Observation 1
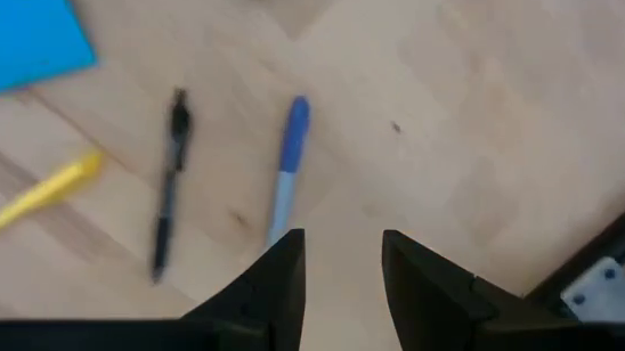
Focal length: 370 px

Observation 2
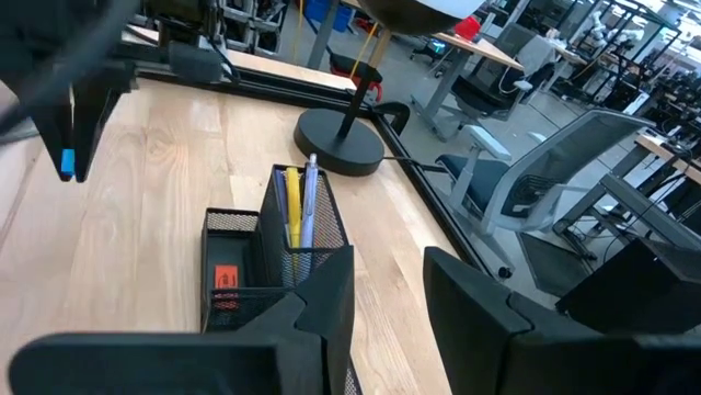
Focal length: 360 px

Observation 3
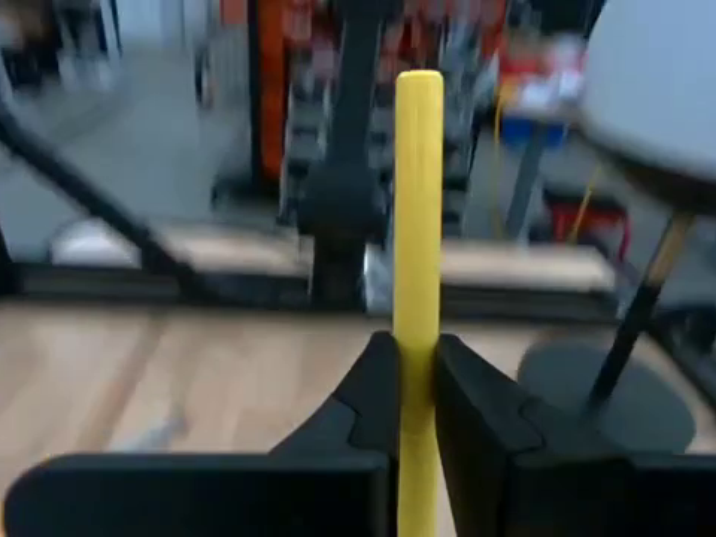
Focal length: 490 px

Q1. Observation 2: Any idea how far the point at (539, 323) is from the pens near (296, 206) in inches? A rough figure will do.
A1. 11 in.

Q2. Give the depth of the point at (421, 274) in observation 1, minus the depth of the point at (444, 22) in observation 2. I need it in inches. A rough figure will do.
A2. -13 in.

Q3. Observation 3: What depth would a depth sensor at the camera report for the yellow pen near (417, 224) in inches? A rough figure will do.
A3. 4 in.

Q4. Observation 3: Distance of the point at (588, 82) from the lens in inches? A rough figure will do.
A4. 13 in.

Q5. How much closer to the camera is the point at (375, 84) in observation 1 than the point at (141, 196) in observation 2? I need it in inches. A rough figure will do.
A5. 4 in.

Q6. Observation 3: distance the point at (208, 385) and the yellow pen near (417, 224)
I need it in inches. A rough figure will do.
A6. 15 in.

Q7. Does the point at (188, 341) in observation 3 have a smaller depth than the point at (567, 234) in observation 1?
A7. No.

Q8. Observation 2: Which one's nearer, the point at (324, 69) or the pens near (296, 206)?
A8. The pens near (296, 206).

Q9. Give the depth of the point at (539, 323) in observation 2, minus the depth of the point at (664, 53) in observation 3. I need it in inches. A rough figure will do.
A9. -8 in.

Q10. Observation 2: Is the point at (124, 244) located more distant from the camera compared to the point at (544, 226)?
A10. No.

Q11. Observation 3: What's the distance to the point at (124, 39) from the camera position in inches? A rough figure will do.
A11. 201 in.

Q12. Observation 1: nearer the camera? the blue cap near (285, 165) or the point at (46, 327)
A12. The point at (46, 327).

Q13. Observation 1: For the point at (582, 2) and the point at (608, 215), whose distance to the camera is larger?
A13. The point at (608, 215).

